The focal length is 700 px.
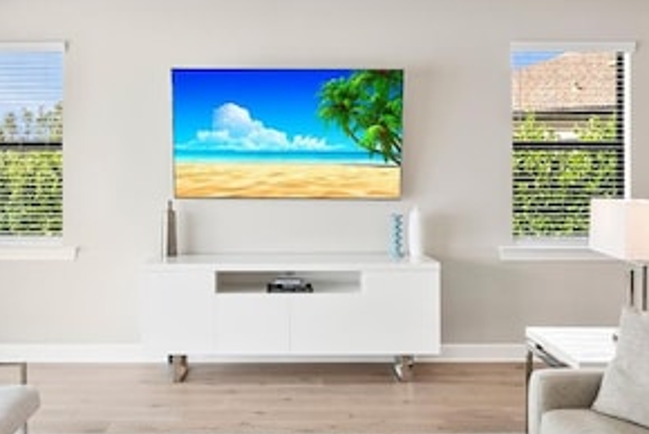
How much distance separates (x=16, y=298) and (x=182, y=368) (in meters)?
1.30

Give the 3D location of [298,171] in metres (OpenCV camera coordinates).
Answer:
(-0.18, -0.31, 4.67)

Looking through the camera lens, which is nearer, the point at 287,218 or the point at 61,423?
the point at 61,423

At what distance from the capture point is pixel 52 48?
4578 mm

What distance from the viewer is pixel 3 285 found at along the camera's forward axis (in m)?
4.67

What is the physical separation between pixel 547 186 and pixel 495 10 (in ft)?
4.15

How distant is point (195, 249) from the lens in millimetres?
4743

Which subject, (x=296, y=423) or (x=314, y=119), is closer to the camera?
(x=296, y=423)

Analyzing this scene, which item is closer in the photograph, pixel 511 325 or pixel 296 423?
pixel 296 423

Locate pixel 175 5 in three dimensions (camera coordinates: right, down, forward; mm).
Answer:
(-1020, -1443, 4623)

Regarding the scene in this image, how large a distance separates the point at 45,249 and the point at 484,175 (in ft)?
9.96

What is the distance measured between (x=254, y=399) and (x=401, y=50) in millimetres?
2475

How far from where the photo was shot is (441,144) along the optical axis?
15.8ft

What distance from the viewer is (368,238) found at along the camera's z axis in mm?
4790

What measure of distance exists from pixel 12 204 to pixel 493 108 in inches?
133

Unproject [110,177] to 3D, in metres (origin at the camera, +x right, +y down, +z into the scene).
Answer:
(-1.47, -0.27, 4.67)

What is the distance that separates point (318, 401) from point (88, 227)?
6.48 ft

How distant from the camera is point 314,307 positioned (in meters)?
4.34

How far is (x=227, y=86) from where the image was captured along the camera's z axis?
458 cm

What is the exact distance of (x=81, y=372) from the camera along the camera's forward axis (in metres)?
4.50

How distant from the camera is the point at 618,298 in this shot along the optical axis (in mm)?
4912
